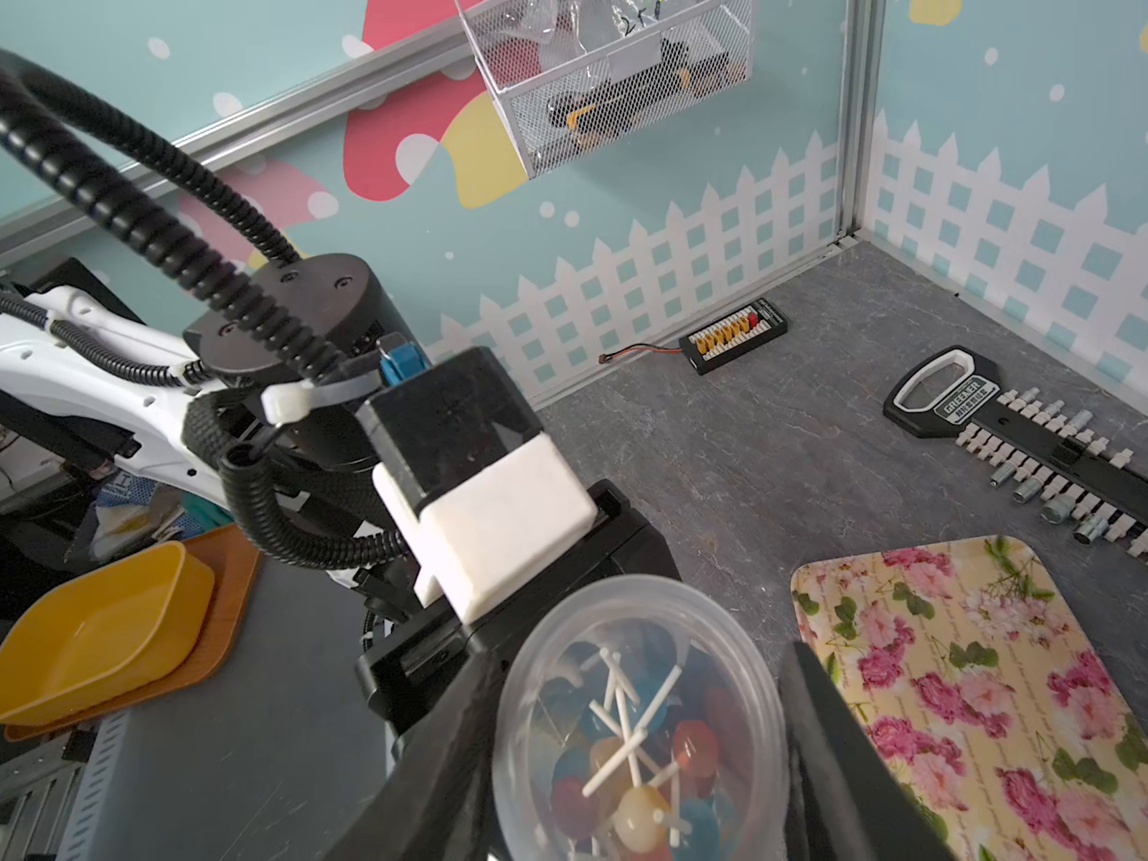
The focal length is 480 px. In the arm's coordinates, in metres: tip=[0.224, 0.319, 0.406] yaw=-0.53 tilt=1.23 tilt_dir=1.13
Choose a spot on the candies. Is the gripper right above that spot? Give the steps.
Candies: at (693, 747)
Spot straight below the gripper: (747, 849)
Gap right in the picture ≈ 0.011 m, after correcting for the viewing angle (in raw pixels, the point is left of the landing spot)
Gap up in the picture ≈ -0.010 m, after correcting for the viewing angle (in raw pixels, the point is above the landing spot)
Picture right, in the arm's axes = (cos(yaw), sin(yaw)) = (cos(-0.53), sin(-0.53)) = (0.863, -0.506)
Picture up, in the arm's axes = (-sin(yaw), cos(yaw)) = (0.506, 0.863)
Move = gap right × picture right + gap up × picture up = 0.011 × (0.863, -0.506) + (-0.010) × (0.506, 0.863) = (0.004, -0.014) m
Goal = tip + move = (0.224, 0.319) + (0.004, -0.014) = (0.228, 0.305) m
Length of the move = √(0.004² + (-0.014)²) = 0.015 m
Lined up (within 0.02 m)? 0.015 < 0.02, so yes
